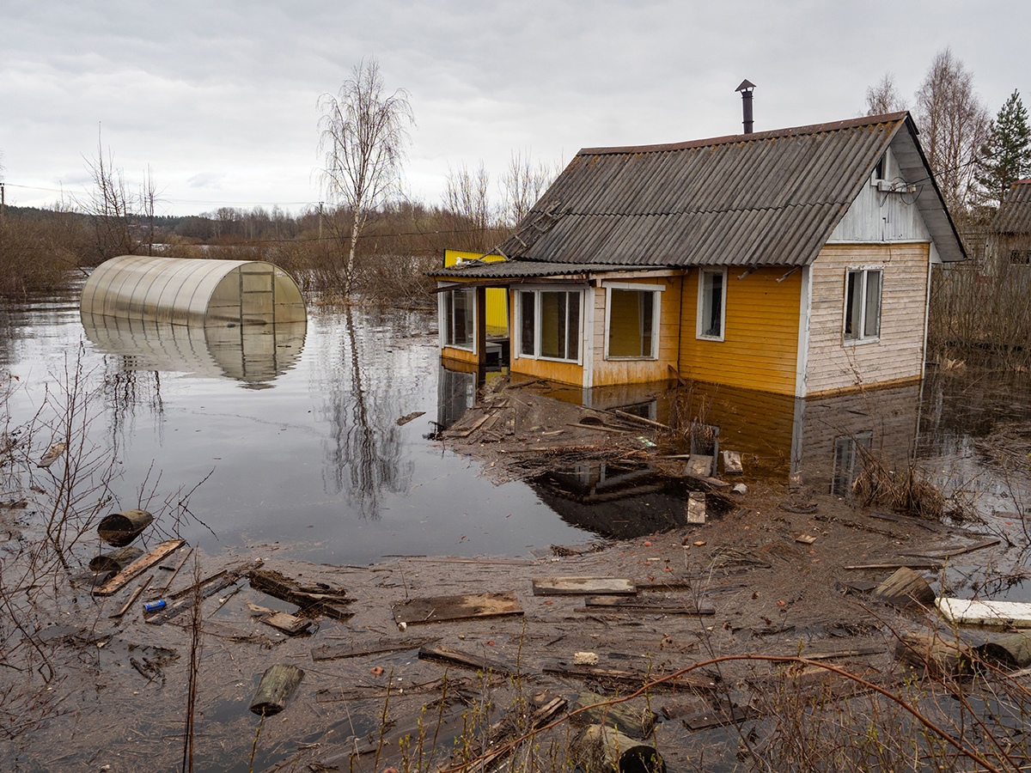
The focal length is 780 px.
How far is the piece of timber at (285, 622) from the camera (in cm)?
627.7
